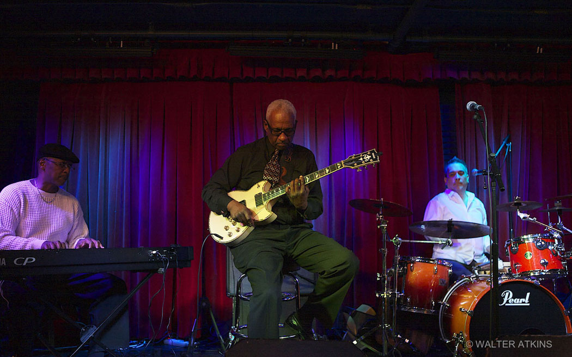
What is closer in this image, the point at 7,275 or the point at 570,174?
the point at 7,275

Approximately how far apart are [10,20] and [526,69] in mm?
6107

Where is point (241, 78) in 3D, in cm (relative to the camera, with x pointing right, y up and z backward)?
(-53, 119, -542)

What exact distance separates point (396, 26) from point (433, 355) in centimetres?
359

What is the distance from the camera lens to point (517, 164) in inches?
225

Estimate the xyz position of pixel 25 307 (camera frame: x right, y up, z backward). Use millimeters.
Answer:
(-2149, -1067, -3777)

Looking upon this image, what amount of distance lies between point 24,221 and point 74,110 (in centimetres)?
183

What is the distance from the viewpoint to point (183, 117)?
5.45 meters

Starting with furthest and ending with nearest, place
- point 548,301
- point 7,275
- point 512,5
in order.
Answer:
point 512,5 > point 548,301 > point 7,275

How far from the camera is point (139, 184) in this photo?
537 centimetres

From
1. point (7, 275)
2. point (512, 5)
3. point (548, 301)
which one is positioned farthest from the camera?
point (512, 5)

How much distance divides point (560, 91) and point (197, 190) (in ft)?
15.5

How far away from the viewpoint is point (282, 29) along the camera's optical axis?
5.41 meters

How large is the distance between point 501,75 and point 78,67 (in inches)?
200

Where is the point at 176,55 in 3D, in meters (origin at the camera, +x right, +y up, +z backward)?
(-1.29, 1.46, -5.43)

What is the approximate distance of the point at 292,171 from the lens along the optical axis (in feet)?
13.1

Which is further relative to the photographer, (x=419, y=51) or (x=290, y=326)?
(x=419, y=51)

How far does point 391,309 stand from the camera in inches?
173

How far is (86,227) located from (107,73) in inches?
75.6

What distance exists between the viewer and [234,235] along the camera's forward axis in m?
3.63

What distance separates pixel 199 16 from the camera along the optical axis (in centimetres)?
514

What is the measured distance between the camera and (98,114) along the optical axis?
546 centimetres

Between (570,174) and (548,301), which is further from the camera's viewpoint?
(570,174)
